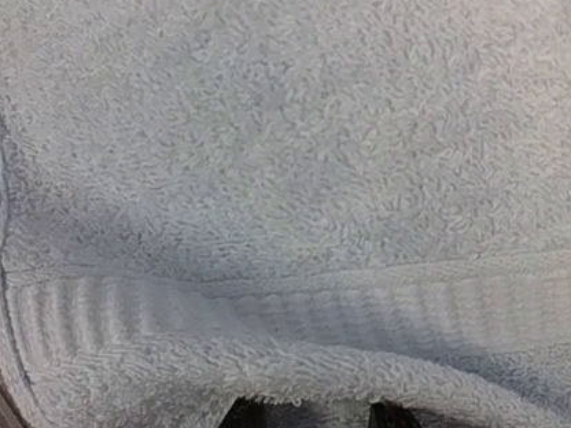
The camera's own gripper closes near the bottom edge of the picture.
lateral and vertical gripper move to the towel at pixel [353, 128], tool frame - 0.007 metres right / 0.058 metres up
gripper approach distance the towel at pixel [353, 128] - 0.020 metres
